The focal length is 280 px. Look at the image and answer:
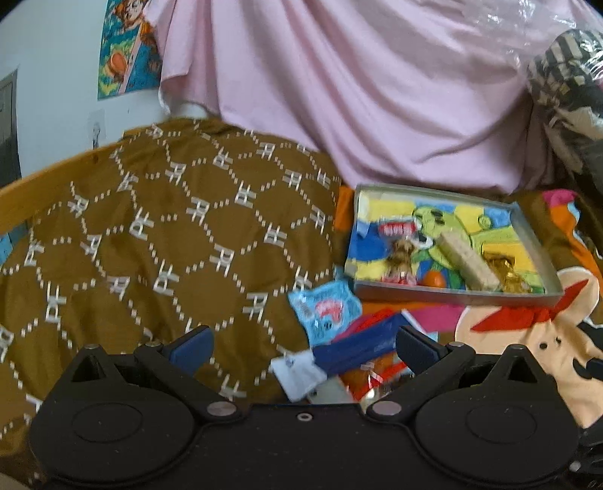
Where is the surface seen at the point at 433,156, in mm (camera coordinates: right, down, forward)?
(278, -222, 535)

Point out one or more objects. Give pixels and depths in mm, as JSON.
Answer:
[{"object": "tray", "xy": [535, 241], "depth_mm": 397}]

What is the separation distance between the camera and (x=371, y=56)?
1.484ft

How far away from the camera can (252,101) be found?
1.572ft

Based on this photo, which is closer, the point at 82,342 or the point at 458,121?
the point at 82,342

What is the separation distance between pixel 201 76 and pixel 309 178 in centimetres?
37.4

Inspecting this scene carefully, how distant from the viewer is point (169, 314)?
0.262 meters

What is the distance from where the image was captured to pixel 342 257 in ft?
1.367

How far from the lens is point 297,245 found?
1.161ft

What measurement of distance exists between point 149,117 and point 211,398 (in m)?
0.719

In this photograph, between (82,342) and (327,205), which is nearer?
(82,342)

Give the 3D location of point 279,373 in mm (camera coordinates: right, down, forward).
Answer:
(-23, 103, 241)

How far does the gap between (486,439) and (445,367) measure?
0.043 meters

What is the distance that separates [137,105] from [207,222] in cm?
49.4

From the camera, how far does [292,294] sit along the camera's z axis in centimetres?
31.6

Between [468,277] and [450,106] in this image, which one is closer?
[468,277]

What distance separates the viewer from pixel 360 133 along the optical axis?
0.515 metres

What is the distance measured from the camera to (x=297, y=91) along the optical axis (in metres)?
0.458
